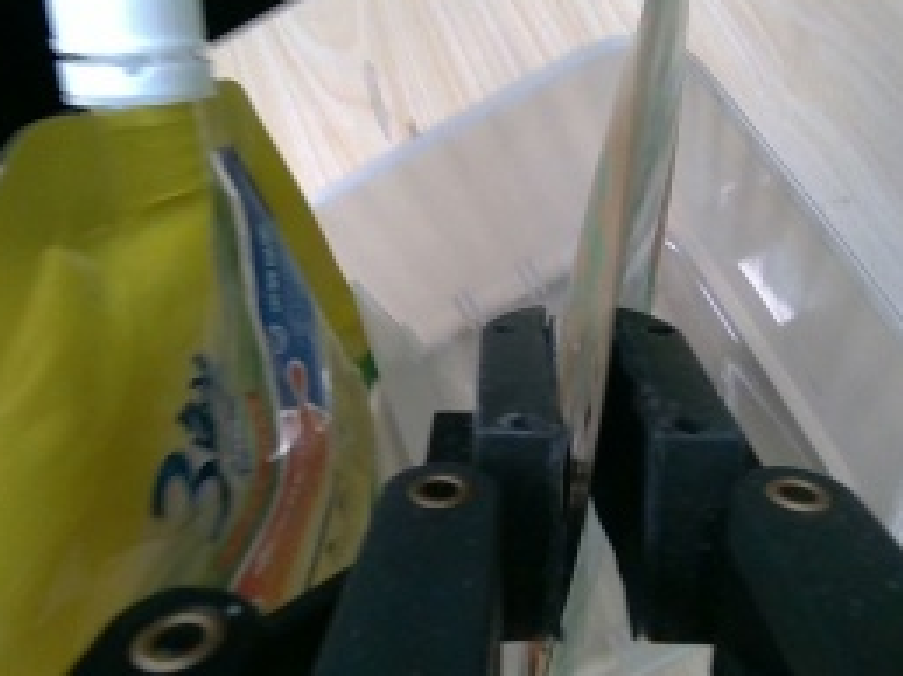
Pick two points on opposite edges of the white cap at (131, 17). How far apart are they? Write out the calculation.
Actual size ~ 2.0 cm
Endpoints: (55, 27), (201, 8)
Apparent size = sqrt((201 - 55)**2 + (27 - 8)**2) = 147 px
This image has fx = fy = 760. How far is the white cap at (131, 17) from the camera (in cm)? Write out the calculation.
Depth = focal length * actual size / apparent size = 760 * 2.0 / 147 = 10.3 cm
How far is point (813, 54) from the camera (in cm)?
29.4
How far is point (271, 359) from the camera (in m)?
0.154
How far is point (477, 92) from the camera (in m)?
0.332
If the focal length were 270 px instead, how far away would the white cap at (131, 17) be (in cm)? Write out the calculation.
Depth = focal length * actual size / apparent size = 270 * 2.0 / 147 = 3.7 cm
